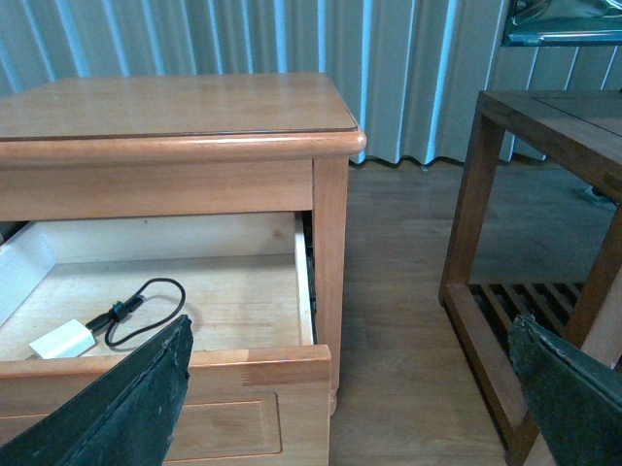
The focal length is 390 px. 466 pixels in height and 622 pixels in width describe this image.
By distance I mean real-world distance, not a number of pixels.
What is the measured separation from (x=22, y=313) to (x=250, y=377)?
0.352 meters

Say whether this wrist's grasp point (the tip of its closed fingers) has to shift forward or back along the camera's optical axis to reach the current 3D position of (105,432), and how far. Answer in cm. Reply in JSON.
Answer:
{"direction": "back", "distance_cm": 3.3}

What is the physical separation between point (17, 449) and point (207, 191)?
1.212 ft

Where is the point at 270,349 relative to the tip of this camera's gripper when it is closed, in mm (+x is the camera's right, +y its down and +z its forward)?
(-36, 55, 166)

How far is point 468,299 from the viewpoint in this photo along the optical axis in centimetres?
83.3

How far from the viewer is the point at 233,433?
296 millimetres

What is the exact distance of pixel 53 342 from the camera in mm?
386

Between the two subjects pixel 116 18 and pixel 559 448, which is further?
pixel 116 18

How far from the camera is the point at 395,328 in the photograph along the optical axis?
839 mm

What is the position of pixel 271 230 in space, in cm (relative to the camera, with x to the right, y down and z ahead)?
(-5.4, -0.9, 52.3)

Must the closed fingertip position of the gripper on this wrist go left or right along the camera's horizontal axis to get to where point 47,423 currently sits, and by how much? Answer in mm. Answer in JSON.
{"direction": "left", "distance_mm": 53}

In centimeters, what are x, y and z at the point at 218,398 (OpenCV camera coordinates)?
(-6.7, 11.5, 27.4)

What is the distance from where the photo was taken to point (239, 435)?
0.977ft

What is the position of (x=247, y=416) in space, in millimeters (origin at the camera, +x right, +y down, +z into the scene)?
(-48, 133, 286)

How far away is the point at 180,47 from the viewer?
134.0 cm

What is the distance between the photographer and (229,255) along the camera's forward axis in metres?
0.541

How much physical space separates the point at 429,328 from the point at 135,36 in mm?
1328

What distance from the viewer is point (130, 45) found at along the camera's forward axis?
133.2 cm

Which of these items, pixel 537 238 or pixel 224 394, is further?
pixel 537 238

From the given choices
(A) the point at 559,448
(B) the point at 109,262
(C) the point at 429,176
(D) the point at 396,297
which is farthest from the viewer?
(C) the point at 429,176

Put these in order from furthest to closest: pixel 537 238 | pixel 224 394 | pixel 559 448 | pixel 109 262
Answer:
pixel 537 238, pixel 109 262, pixel 224 394, pixel 559 448

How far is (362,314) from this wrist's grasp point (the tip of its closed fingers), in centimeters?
80.0

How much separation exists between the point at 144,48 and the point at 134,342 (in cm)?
126.9

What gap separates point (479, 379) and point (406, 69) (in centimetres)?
119.1

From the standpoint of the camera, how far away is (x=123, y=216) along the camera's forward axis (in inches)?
16.79

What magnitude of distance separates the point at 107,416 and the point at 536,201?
1564 mm

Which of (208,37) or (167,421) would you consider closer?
(167,421)
